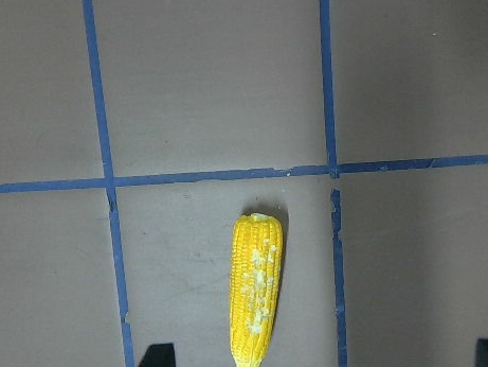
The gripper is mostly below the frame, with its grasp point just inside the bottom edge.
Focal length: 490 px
end effector tip to the corn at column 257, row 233 distance - 328 mm
